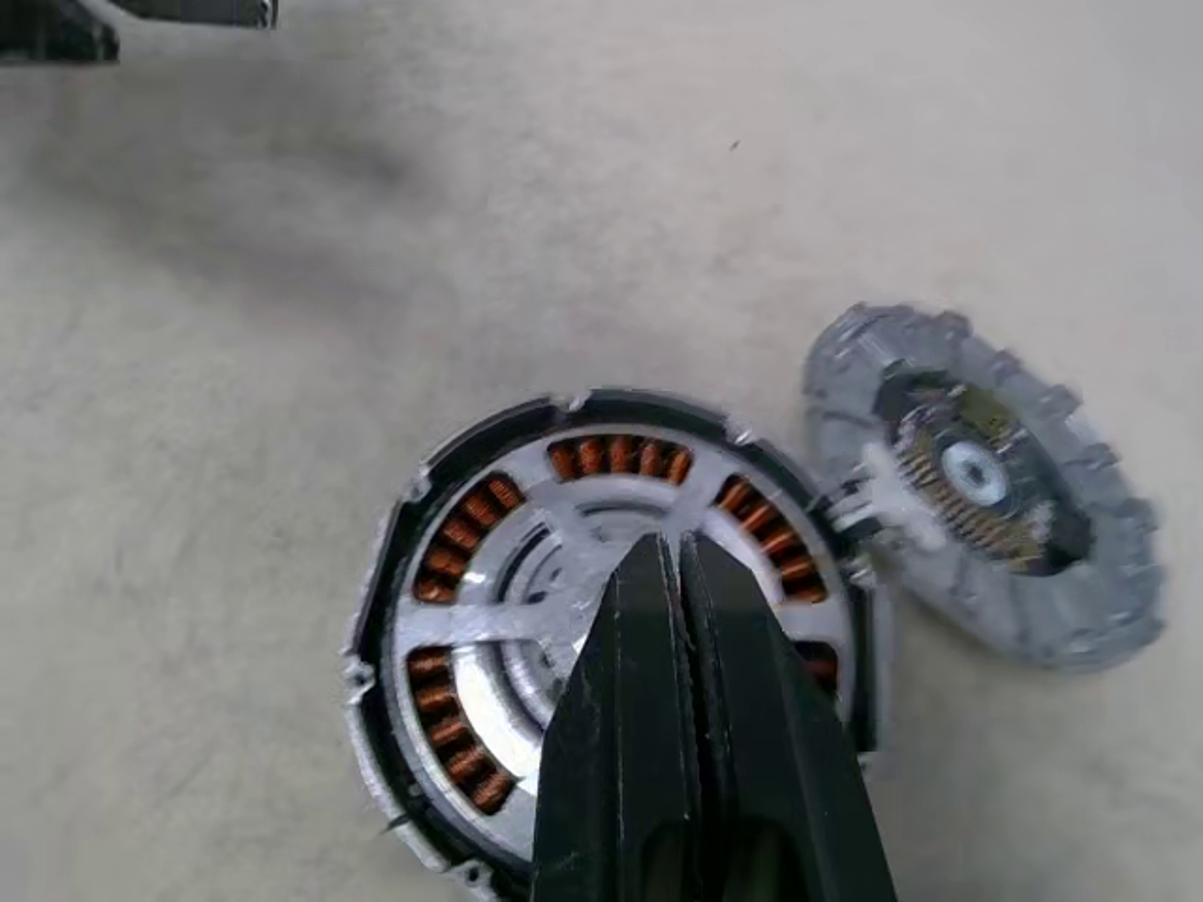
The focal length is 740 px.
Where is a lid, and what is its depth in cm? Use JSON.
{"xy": [963, 461], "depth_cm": 15.9}
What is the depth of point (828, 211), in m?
0.212
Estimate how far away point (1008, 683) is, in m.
0.150
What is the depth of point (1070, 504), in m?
0.161
